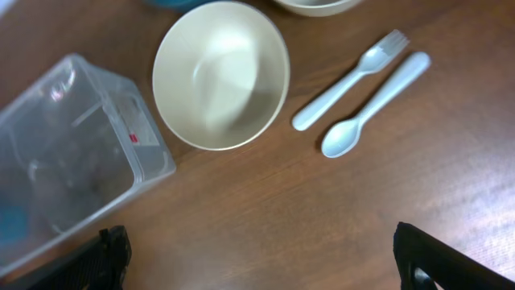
After a 50 cm push forward along its pointing axis, is the end effector still shy of the fork at <381, 53>? Write 1 for yes and 0 for no.
Answer: 0
Find the gripper displacement, left-right and up-down in the camera view, that aligns it with the fork at <381, 53>. (Unit: centimetres) Just the number. Use signs: + is right and up.
Answer: (+14.9, +4.1)
